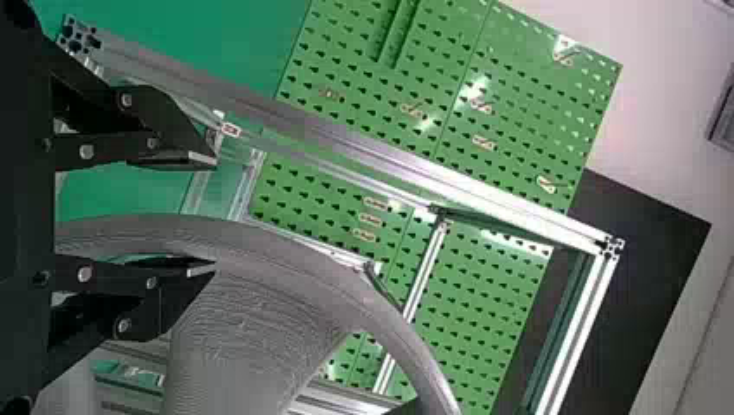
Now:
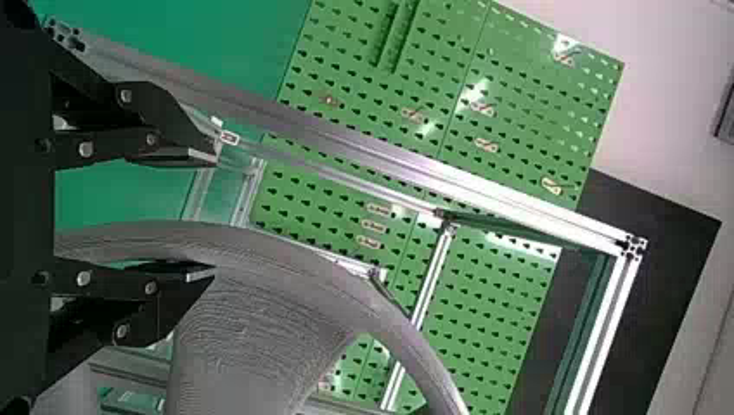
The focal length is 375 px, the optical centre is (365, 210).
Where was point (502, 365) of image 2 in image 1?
[492, 359]
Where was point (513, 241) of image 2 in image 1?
[507, 237]
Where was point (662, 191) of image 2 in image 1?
[653, 191]
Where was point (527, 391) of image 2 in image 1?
[513, 384]
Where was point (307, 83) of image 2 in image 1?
[307, 76]
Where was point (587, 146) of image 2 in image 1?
[583, 146]
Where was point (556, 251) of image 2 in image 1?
[548, 249]
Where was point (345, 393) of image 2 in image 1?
[338, 381]
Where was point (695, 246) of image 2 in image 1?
[684, 247]
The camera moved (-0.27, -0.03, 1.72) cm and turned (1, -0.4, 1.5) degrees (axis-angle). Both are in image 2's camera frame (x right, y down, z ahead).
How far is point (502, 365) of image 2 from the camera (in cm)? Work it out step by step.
Same point in image 1: (492, 359)
Lens distortion: small
Corrected for the turn = (492, 359) rotated by (-1, 0.4, -1.5) degrees = (500, 364)
Parallax in x = 500 − 502 = -2 px, too small to triangulate
Depth ≈ 117.8 cm
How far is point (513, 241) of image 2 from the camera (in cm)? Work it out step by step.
Same point in image 1: (507, 237)
Lens distortion: small
Corrected for the turn = (507, 237) rotated by (-1, 0.4, -1.5) degrees = (511, 240)
Parallax in x = 511 − 513 = -2 px, too small to triangulate
Depth ≈ 119.3 cm
